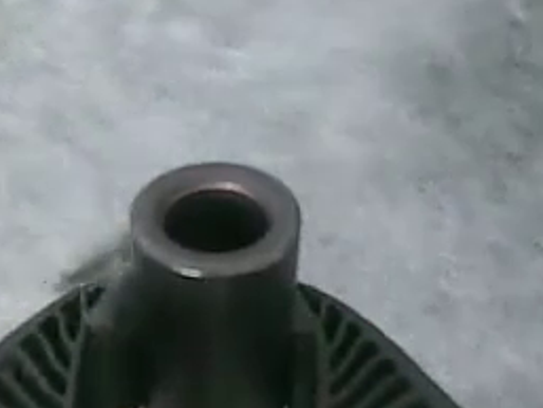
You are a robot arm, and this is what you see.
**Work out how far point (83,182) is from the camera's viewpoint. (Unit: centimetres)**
24.3 centimetres

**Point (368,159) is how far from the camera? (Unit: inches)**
9.0 inches

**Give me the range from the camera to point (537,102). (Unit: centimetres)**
22.3 centimetres

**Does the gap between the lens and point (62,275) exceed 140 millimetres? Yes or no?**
Yes

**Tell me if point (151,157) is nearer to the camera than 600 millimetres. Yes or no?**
Yes

